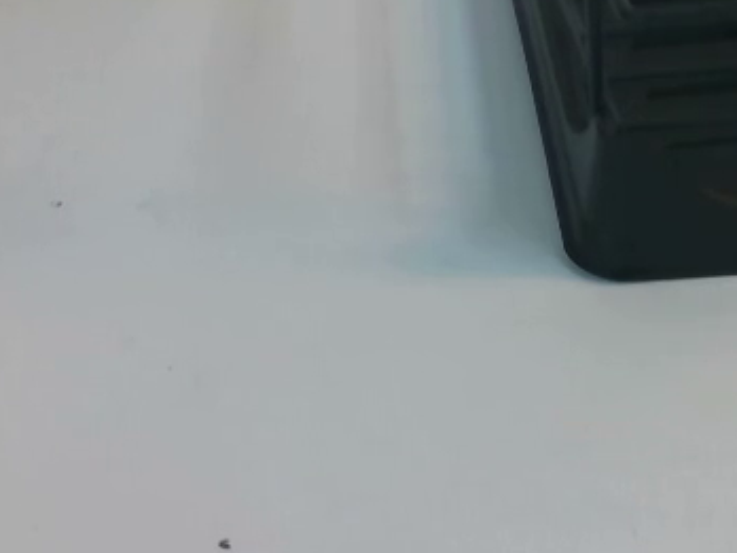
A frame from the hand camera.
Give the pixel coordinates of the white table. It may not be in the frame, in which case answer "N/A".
column 174, row 462
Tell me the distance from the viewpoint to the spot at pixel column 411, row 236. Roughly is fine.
0.40 m
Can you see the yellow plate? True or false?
False
